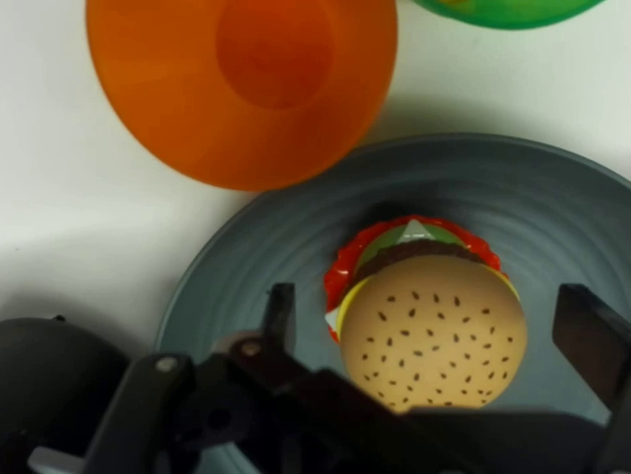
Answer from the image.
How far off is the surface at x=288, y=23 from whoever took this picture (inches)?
7.5 in
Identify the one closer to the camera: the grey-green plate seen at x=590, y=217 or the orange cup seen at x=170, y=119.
The orange cup
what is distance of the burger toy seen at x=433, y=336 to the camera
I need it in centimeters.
16.0 cm
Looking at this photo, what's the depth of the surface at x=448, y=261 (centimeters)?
16.6 cm
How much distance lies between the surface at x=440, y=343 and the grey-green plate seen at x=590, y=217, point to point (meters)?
0.094 m
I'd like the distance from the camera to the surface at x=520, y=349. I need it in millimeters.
170 mm
